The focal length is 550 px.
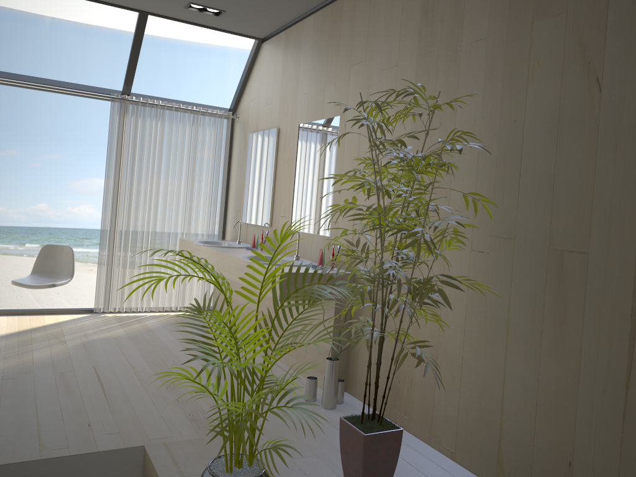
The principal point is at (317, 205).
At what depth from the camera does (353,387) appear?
3508mm

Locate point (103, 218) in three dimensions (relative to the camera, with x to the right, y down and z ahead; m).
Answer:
(-2.03, 0.13, 5.19)

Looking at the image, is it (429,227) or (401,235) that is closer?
(429,227)

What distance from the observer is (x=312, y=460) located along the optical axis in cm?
257

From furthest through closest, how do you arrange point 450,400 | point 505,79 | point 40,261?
point 40,261 → point 450,400 → point 505,79

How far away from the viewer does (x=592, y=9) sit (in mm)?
2202

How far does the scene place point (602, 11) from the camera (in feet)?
7.09

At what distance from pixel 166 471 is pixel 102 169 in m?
13.6

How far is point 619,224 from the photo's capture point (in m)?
2.04

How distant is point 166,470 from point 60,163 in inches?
536

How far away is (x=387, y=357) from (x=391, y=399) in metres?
0.23

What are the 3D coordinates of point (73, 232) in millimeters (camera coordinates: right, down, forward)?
(-6461, 716, 14535)

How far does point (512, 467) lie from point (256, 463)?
1129mm

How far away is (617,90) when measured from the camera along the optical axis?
208 centimetres

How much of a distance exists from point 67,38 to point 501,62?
47.1ft

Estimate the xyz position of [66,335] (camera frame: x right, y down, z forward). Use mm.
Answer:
(-2013, 1041, 4395)

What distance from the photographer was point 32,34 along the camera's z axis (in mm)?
13983

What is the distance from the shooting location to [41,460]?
238 cm

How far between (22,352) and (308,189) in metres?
2.35

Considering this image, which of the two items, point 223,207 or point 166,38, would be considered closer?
point 223,207

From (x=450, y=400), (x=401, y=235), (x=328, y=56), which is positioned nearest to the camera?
(x=401, y=235)

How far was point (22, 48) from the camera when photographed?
546 inches

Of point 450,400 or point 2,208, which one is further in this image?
point 2,208
